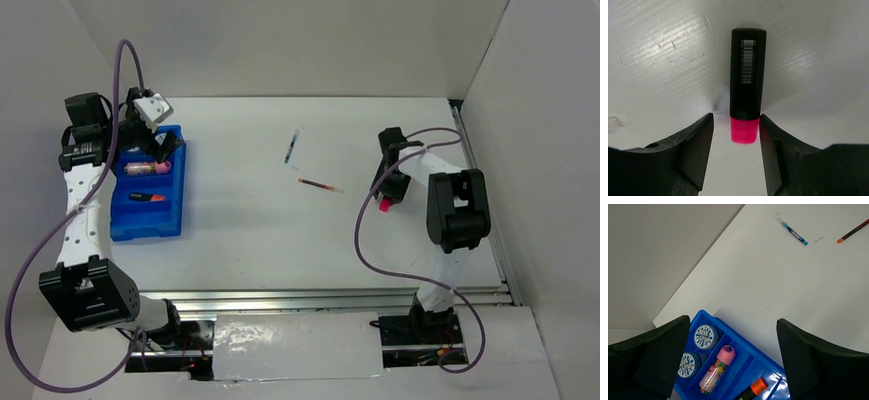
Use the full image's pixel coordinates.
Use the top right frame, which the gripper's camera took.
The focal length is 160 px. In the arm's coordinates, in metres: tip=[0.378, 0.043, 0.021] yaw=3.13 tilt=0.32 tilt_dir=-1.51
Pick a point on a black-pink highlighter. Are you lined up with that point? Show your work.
Black-pink highlighter: at (746, 77)
Spot straight below the gripper: (735, 117)
Offset right in the picture ≈ 0.010 m
Offset up in the picture ≈ 0.043 m
Picture right, in the arm's axes = (cos(yaw), sin(yaw)) = (cos(3.13), sin(3.13)) = (-1.000, 0.012)
Picture up, in the arm's axes = (-sin(yaw), cos(yaw)) = (-0.012, -1.000)
Move = offset right · picture right + offset up · picture up = 0.010 · (-1.000, 0.012) + 0.043 · (-0.012, -1.000) = (-0.011, -0.043) m
Target = tip + move = (0.378, 0.043) + (-0.011, -0.043) = (0.367, 0.000) m
Length of the move = √((-0.011)² + (-0.043)²) = 0.044 m
Lined up (within 0.02 m)? 0.044 ≥ 0.02, so no
